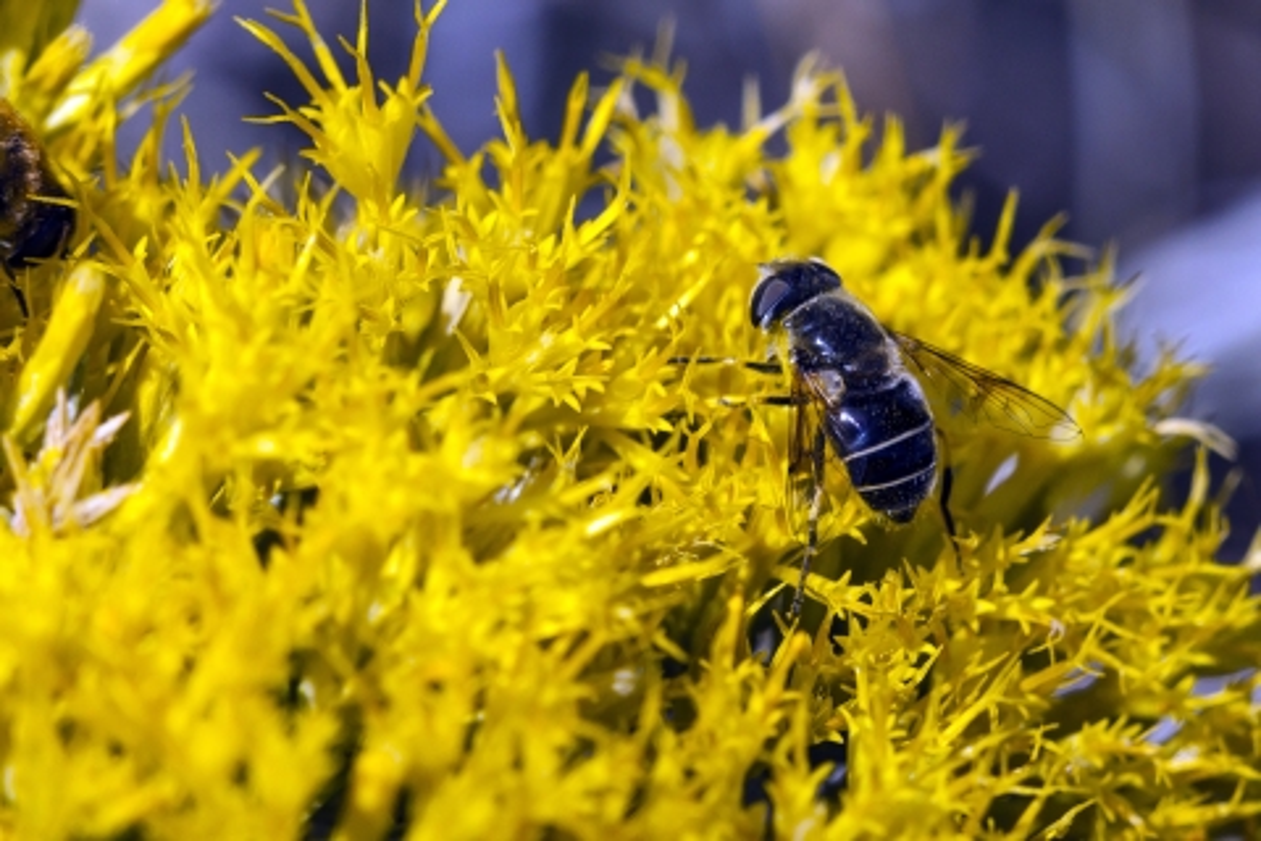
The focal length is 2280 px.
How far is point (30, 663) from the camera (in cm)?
7.7
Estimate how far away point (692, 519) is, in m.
0.09
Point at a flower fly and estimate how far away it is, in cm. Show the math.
Pixel: (870, 398)
Opposite edges: (750, 314), (1075, 434)
Apparent size = sqrt((1075 - 750)**2 + (434 - 314)**2) = 346 px
True size ~ 1.5 cm
Distance = focal length * true size / apparent size = 2280 * 1.5 / 346 = 9.9 cm
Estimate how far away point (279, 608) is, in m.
0.08
